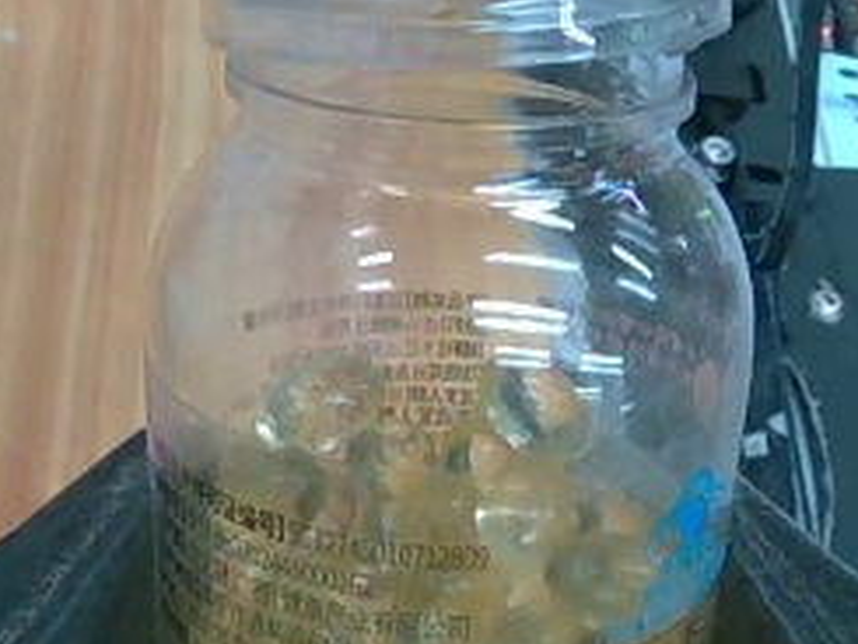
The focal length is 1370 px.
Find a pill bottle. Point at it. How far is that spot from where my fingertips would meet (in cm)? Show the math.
Where the fingertips would meet: pixel (438, 477), depth ≈ 14.9 cm
Pill bottle: pixel (450, 292), depth ≈ 9.5 cm
Forward = object depth - fingertip depth = 9.5 - 14.9 = -5.4 cm
Right of the fingertips ≈ 0.1 cm
Down from the fingertips ≈ -1.9 cm
Distance = √(forward² + right² + down²) = √((-5.4)² + 0.1² + (-1.9)²) = 5.7 cm
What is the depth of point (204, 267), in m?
0.10
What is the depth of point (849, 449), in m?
0.35
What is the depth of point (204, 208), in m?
0.10
